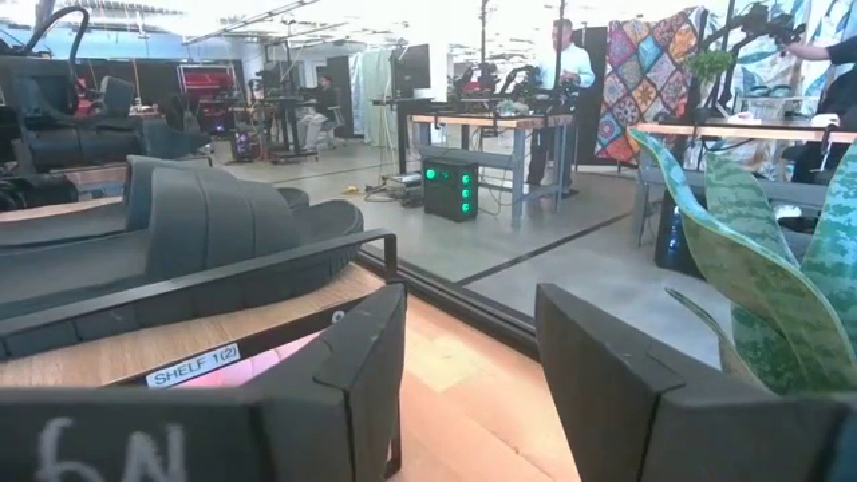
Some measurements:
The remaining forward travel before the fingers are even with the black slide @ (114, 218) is 18.3 cm.
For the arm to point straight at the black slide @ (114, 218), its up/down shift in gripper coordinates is 3.4 cm down.
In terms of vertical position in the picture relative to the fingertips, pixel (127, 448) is further down.
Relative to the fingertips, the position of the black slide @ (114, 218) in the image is higher.
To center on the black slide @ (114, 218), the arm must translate left.
